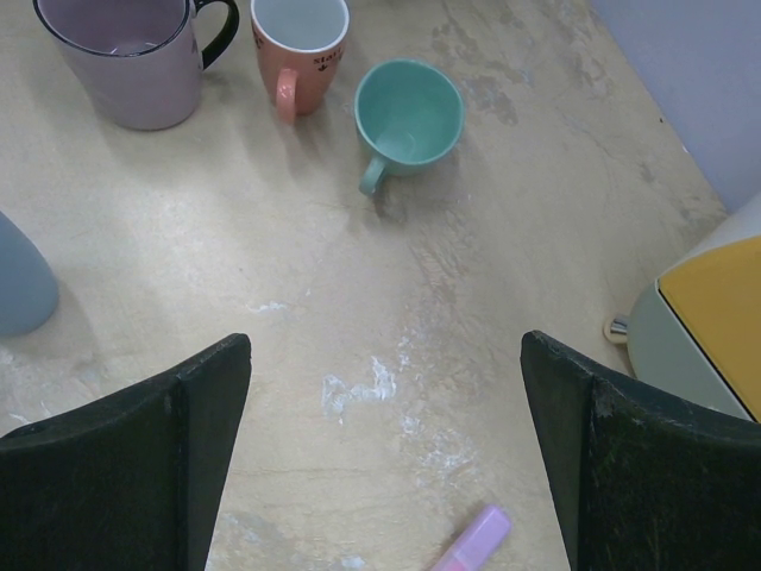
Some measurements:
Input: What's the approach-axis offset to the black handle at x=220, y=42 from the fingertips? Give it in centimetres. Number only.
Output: 29.7
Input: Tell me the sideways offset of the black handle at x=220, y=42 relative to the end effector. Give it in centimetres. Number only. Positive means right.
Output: -13.0
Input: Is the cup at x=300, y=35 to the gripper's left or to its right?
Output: left
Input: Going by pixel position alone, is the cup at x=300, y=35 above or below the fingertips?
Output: above
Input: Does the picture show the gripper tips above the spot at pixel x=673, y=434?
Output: yes
